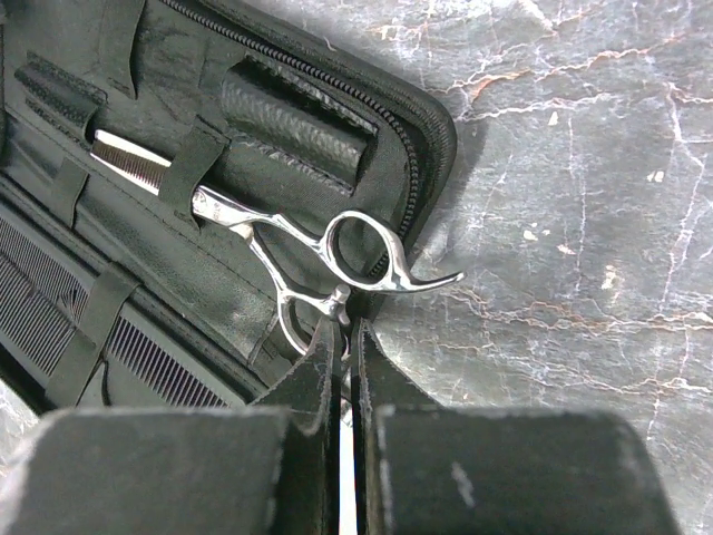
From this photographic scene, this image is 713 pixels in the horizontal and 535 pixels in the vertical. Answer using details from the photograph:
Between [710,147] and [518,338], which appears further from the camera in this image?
[518,338]

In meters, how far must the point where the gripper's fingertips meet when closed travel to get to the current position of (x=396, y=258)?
0.034

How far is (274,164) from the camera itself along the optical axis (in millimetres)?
147

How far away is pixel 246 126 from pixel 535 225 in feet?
0.318

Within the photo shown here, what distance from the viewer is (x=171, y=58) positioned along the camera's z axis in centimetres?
15.8

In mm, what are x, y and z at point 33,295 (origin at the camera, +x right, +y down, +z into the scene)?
(-163, 14, 218)

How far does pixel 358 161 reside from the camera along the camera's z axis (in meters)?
0.128

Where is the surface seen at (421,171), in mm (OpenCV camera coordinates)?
(19, -28, 126)

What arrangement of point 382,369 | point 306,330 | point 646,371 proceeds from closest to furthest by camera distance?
point 382,369, point 646,371, point 306,330

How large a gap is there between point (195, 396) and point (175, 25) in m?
0.142

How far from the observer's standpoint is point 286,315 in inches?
6.04

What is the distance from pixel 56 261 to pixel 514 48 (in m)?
0.216

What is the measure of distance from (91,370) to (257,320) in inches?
4.03

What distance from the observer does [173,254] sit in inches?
7.06

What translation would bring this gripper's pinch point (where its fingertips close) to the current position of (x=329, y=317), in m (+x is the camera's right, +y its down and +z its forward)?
(-0.006, -0.005, -0.004)

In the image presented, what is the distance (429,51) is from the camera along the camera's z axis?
131 millimetres

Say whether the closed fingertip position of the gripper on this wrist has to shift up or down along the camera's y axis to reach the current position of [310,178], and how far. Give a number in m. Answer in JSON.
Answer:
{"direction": "up", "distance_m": 0.050}

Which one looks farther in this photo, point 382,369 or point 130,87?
point 130,87

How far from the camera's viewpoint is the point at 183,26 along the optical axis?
0.499ft

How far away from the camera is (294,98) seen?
0.444 ft

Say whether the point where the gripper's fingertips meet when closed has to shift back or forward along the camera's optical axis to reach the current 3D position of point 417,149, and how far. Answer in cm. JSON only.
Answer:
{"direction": "back", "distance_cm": 2.4}

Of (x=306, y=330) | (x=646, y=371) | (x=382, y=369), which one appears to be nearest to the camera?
(x=382, y=369)

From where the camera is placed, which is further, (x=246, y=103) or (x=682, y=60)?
(x=246, y=103)

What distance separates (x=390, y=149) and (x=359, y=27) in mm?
45

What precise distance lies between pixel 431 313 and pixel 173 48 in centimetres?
13.2

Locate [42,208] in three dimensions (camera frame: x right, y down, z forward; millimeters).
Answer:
(-156, -30, 215)

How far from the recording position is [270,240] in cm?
15.6
